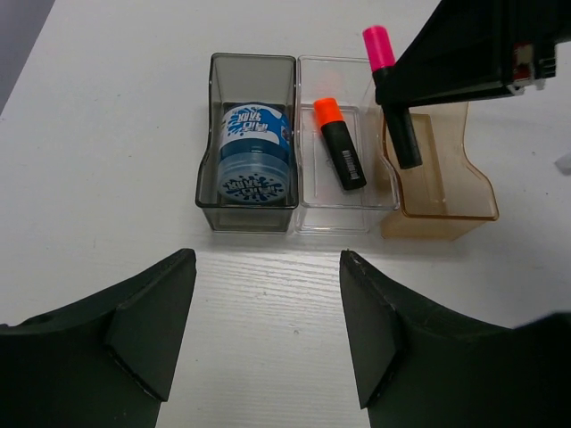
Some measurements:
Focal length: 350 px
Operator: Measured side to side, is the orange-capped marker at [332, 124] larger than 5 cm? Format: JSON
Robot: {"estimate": false}
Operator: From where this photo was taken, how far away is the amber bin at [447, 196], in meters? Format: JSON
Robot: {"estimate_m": 0.353}
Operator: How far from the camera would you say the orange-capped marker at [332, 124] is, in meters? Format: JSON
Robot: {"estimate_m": 0.359}
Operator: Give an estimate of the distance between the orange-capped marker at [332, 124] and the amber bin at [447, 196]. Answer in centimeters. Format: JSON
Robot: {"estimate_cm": 13.8}
